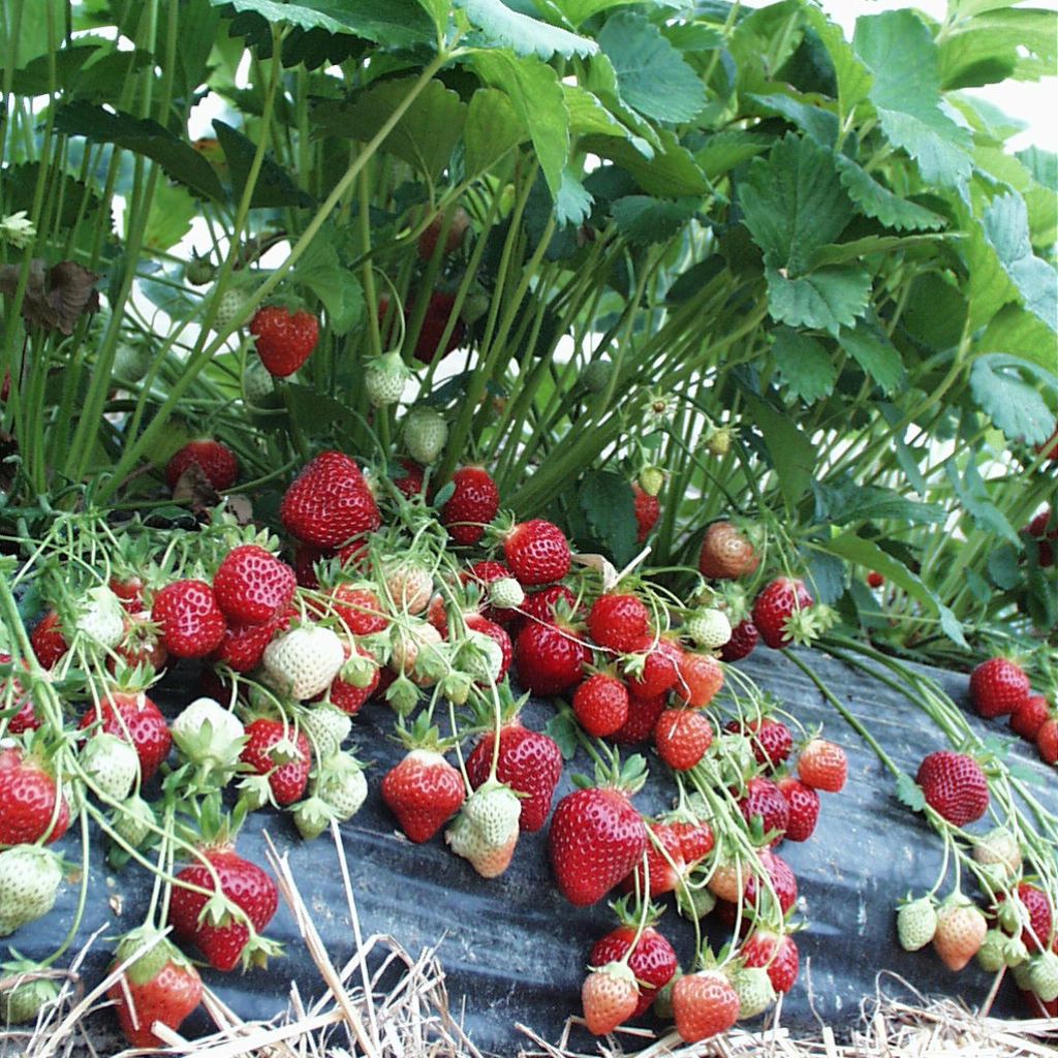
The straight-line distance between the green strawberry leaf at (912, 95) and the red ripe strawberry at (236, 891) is 18 inches.
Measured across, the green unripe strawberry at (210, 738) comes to 1 inch.
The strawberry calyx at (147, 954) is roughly 1 inch across.
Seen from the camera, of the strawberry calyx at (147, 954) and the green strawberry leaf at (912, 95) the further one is the green strawberry leaf.
